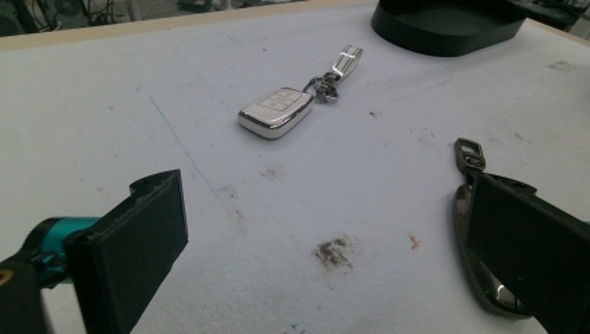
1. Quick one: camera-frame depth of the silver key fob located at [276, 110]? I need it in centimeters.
about 24.9 cm
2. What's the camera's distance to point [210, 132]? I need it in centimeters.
about 24.5 cm
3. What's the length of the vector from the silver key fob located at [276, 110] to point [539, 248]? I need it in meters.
about 0.204 m
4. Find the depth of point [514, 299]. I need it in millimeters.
about 163 mm
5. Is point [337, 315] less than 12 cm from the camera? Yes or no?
no
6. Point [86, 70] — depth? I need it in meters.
about 0.287 m
